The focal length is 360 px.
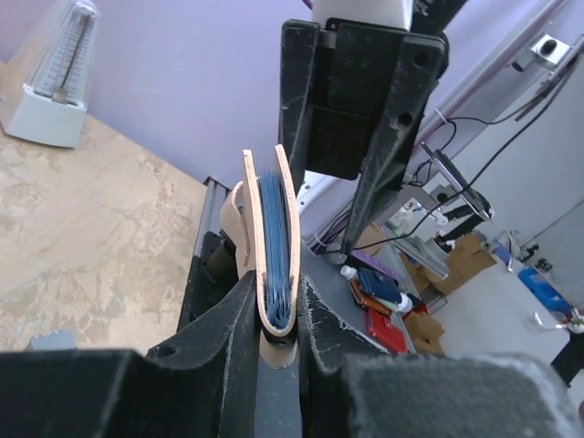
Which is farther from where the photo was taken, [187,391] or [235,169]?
[235,169]

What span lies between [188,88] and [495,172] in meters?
2.505

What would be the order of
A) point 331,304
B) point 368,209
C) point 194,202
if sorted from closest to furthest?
point 368,209 → point 194,202 → point 331,304

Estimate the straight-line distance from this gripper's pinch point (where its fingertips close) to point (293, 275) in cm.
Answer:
2.9

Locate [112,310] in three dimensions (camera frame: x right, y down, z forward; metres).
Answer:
(-0.213, 0.102, 0.405)

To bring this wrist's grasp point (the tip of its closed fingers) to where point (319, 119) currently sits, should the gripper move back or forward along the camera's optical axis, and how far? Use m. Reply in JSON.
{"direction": "forward", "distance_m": 0.092}

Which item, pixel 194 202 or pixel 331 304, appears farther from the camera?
pixel 331 304

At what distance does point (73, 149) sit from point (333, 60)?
509 mm

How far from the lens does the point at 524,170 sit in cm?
256.0

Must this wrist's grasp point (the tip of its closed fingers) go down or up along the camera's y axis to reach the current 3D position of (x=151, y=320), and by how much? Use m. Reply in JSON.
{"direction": "down", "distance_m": 0.096}

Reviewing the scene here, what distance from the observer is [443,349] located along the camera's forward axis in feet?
9.116

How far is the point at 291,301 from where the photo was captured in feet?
0.377

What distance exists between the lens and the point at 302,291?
0.117 meters

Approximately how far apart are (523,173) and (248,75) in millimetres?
2580

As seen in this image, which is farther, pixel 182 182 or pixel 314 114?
pixel 182 182

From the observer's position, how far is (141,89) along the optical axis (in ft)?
2.169

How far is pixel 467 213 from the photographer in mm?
1493

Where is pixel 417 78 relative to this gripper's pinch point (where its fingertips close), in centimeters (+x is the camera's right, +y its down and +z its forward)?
(7.4, -10.3, 4.7)

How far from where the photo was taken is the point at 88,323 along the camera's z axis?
37.5cm

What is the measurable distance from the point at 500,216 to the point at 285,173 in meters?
3.094

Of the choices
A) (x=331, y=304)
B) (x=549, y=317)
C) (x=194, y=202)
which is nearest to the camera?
(x=194, y=202)

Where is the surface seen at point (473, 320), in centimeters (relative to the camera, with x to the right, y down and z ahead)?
(134.9, 76.0, 271.7)

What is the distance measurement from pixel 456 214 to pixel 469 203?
89.4cm

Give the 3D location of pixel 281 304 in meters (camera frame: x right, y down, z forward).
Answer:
(-0.005, 0.027, 0.116)

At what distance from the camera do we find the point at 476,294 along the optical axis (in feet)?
9.196

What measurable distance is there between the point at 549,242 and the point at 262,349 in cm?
331.1

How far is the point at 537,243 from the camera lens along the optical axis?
2838 mm
